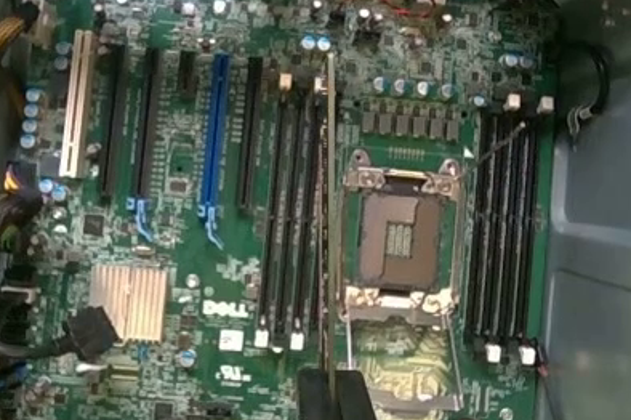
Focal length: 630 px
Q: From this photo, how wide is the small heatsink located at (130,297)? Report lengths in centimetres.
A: Around 4.2 centimetres, I'd say.
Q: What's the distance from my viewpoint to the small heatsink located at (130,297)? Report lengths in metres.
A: 0.363 metres or so.
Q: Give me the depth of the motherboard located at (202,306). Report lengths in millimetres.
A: The depth is 375 millimetres.
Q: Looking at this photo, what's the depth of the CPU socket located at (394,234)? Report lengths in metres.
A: 0.380 metres or so.
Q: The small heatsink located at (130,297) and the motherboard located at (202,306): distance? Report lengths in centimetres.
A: Just about 4.3 centimetres.
